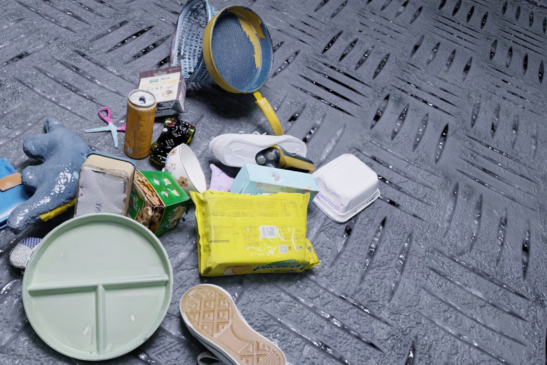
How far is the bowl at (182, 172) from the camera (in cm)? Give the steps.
Edges: (169, 152), (207, 189)
Physical size ≈ 10.7 cm
Apparent size = √((207 − 169)² + (189 − 152)²) = 53 px
Focal length ≈ 480 px
Distance from the camera = focal length × physical size ÷ apparent size = 480 × 10.7 ÷ 53 = 96.9 cm
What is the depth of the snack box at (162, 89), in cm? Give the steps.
Edges: (162, 67), (162, 116)
Physical size ≈ 11.5 cm
Apparent size = 116 − 67 = 49 px
Distance from the camera = focal length × physical size ÷ apparent size = 480 × 11.5 ÷ 49 = 112.7 cm
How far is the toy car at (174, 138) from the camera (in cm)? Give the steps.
Edges: (183, 120), (159, 164)
Physical size ≈ 11.1 cm
Apparent size = √((183 − 159)² + (164 − 120)²) = 50 px
Distance from the camera = focal length × physical size ÷ apparent size = 480 × 11.1 ÷ 50 = 106.6 cm
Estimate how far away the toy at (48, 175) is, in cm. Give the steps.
Edges: (58, 119), (17, 233)
Physical size ≈ 22.9 cm
Apparent size = √((58 − 17)² + (233 − 119)²) = 121 px
Distance from the camera = focal length × physical size ÷ apparent size = 480 × 22.9 ÷ 121 = 90.8 cm
